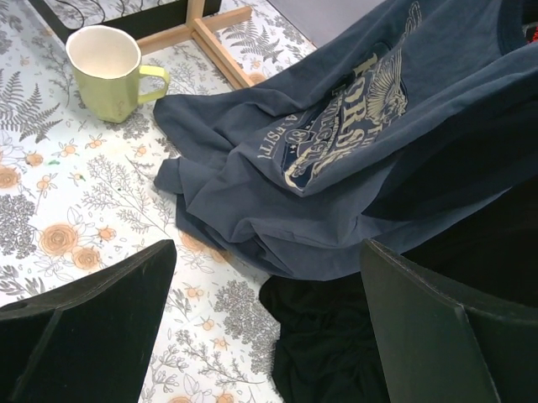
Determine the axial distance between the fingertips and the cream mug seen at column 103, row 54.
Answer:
333 mm
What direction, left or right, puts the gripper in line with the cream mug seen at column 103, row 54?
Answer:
left
